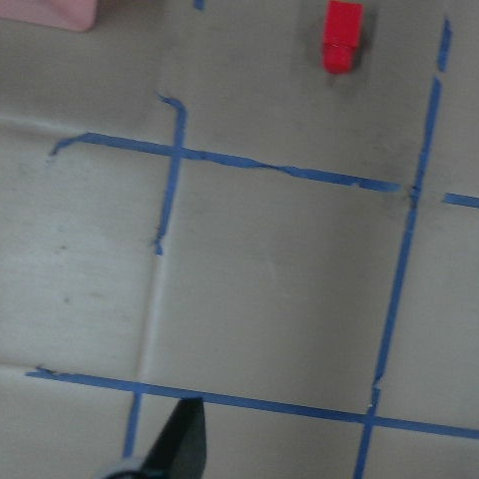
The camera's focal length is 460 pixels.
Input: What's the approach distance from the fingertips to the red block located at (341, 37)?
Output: ~27.9 cm
